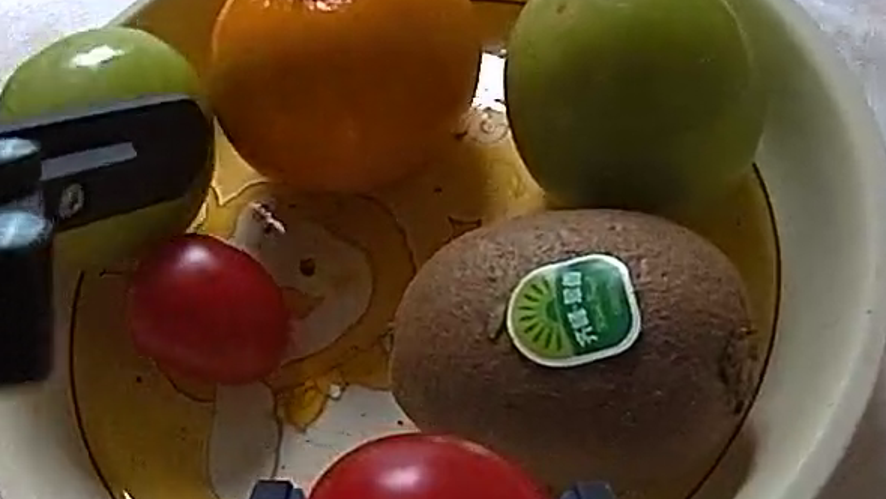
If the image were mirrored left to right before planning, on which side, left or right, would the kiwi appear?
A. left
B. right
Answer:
A
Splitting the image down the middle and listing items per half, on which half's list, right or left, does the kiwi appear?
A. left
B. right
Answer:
B
